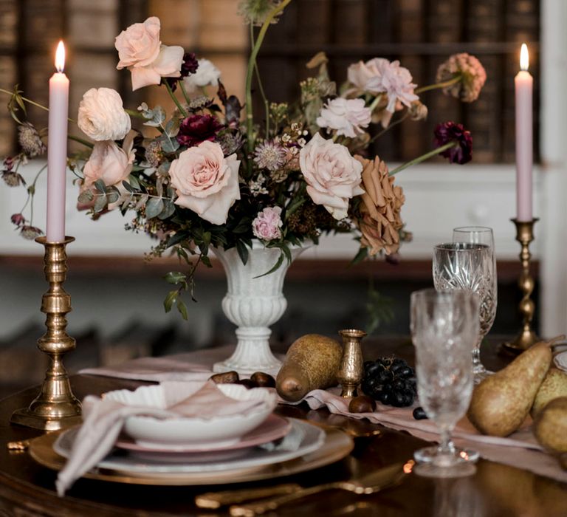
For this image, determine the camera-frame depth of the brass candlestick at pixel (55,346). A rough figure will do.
168 centimetres
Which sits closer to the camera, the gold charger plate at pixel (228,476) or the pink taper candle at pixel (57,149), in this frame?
The gold charger plate
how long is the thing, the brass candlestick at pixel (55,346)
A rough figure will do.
21 centimetres
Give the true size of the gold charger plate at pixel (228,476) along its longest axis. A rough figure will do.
30 centimetres
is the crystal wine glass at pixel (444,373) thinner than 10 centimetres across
Yes
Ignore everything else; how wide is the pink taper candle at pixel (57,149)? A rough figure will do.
2 centimetres
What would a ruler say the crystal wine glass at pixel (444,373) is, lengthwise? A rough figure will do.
18 centimetres
